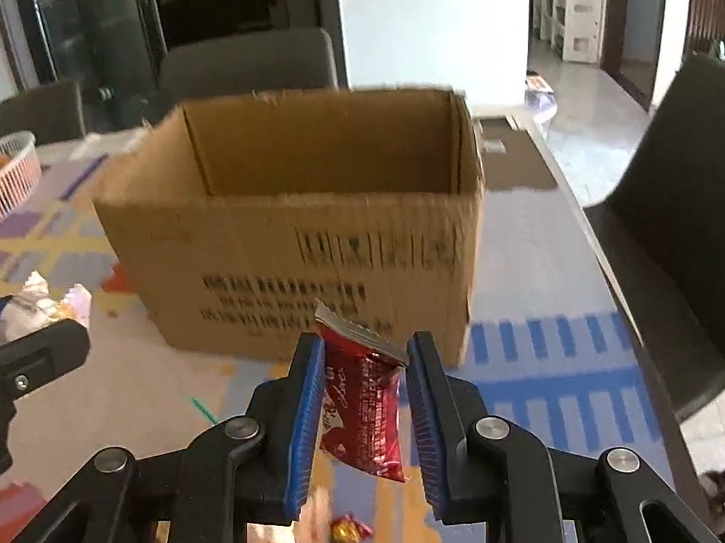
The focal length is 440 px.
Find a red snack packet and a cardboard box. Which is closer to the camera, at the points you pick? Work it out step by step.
Red snack packet: at (364, 367), depth ≈ 12.2 cm
Cardboard box: at (249, 210), depth ≈ 21.7 cm
Compare the depths: 12.2 < 21.7
Closer: red snack packet
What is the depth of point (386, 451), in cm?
12.3
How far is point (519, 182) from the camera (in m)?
0.477
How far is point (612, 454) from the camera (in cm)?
6.1
